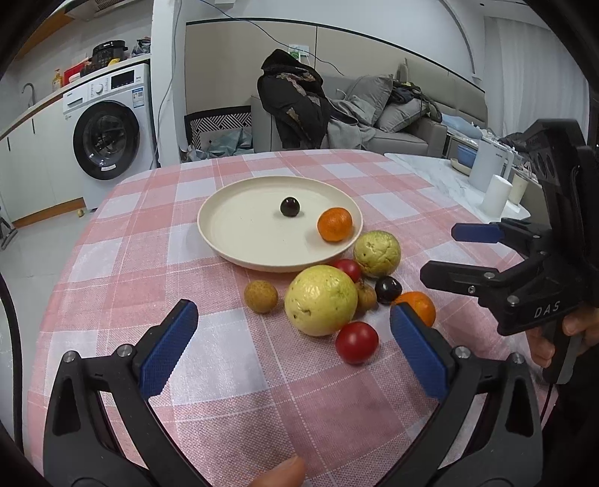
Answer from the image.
The point at (294, 172) — depth in centimetres?
Approx. 43.6 centimetres.
The point at (293, 278) — depth in centimetres?
Approx. 22.1 centimetres.
The point at (448, 216) — depth in centimetres?
Approx. 33.9 centimetres.
The point at (258, 338) — depth in centimetres?
Approx. 16.7 centimetres.
The point at (261, 112) — depth in centimetres?
Approx. 123.8 centimetres.
